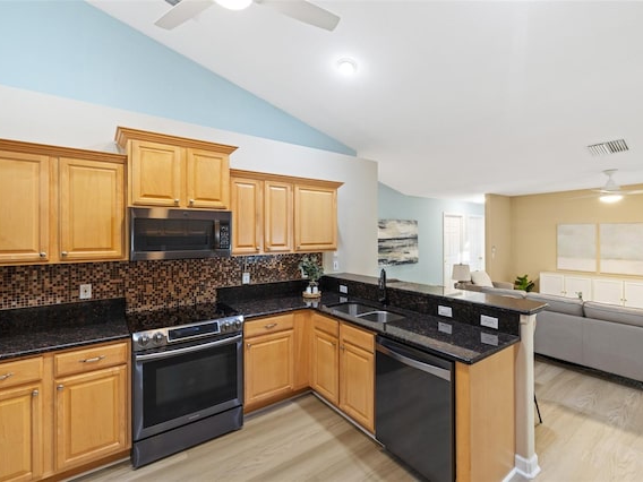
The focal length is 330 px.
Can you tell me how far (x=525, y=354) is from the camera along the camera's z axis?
2.04 m

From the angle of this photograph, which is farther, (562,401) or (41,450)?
(562,401)

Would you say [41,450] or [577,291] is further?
[577,291]

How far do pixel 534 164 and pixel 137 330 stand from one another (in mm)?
5230

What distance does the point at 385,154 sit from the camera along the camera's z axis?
15.6ft

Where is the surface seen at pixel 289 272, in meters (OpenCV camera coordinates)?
(-0.36, 0.35, 3.71)

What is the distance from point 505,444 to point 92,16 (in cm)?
454

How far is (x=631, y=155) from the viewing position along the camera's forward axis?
13.0ft

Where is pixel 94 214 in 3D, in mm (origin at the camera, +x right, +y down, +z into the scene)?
(-1656, -195, 2415)

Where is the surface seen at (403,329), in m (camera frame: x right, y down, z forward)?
(0.58, 0.63, 2.29)

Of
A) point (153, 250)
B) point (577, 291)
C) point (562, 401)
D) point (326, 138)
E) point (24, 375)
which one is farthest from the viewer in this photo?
point (577, 291)

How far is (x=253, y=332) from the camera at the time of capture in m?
2.78

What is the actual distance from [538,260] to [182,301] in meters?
7.43

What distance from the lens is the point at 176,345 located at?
2349mm

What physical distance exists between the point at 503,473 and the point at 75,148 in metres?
3.58

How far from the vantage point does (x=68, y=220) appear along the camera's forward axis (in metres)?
2.32

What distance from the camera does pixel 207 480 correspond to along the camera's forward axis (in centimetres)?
214

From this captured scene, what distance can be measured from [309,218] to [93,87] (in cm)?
220

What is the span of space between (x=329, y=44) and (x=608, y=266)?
677 cm

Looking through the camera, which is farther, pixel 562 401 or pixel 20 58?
pixel 562 401

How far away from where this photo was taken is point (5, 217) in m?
2.14

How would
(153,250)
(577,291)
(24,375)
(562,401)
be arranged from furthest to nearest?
(577,291) > (562,401) > (153,250) > (24,375)

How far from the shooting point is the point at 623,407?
2.87 metres
